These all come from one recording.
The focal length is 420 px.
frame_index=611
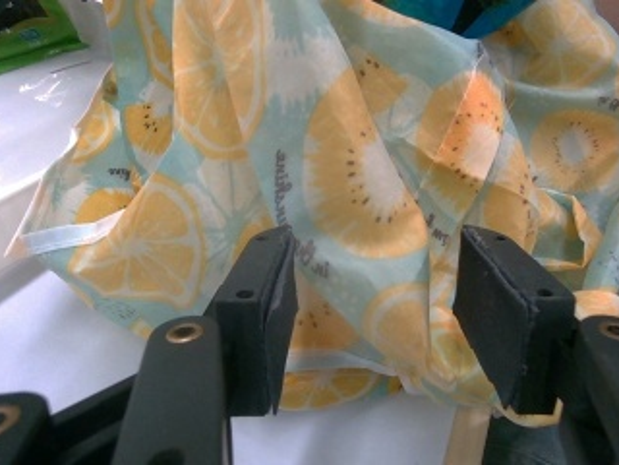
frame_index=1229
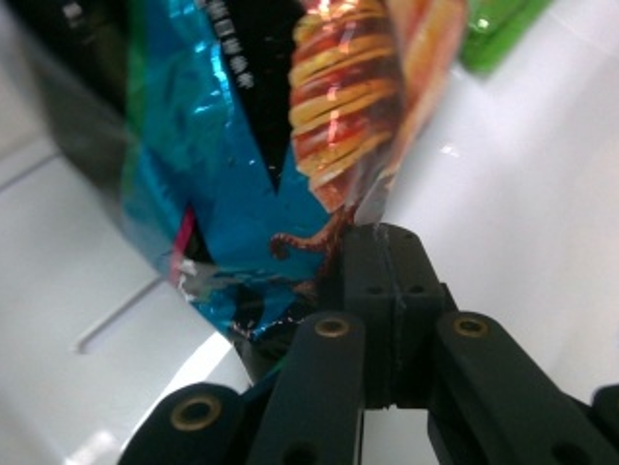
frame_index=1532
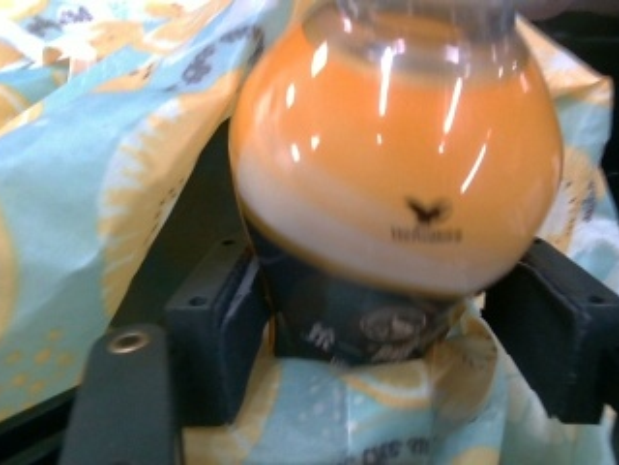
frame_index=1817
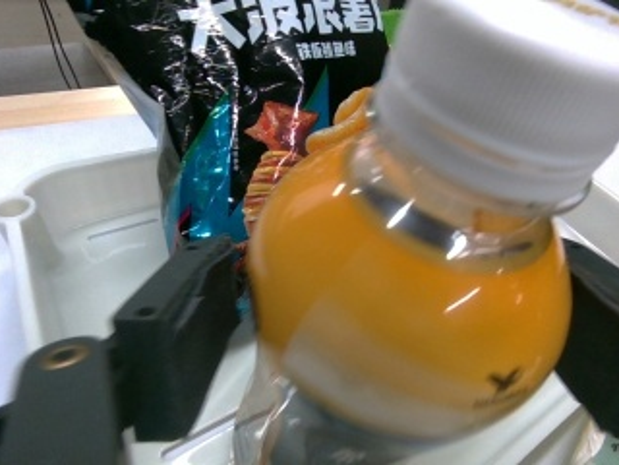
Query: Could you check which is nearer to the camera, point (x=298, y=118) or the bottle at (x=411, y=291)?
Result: The bottle at (x=411, y=291).
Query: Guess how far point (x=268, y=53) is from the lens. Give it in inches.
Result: Around 6 in.
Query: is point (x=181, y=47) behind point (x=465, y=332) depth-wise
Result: Yes.
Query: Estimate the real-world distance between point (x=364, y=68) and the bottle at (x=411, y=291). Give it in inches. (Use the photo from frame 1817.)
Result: Around 6 in.
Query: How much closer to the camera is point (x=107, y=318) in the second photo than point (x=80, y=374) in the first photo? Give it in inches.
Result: 2 in.
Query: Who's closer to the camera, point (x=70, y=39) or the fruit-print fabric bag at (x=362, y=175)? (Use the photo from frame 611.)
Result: The fruit-print fabric bag at (x=362, y=175).
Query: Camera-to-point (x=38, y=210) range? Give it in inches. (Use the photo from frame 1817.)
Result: Around 8 in.
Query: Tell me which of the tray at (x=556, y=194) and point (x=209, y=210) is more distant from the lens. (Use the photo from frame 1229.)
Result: The tray at (x=556, y=194).
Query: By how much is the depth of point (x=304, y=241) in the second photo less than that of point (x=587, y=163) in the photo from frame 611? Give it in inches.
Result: 4 in.
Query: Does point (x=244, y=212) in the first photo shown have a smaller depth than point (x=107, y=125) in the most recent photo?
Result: Yes.
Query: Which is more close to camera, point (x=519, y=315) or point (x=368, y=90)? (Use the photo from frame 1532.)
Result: Point (x=368, y=90).
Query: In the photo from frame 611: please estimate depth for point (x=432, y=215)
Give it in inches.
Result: Around 5 in.
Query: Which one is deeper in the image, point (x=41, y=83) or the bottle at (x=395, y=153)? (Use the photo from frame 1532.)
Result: Point (x=41, y=83).
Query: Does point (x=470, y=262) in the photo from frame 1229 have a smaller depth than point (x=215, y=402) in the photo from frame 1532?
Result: No.
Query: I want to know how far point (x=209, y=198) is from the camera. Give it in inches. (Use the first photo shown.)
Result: Around 4 in.
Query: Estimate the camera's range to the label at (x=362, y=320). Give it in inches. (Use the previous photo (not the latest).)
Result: Around 3 in.
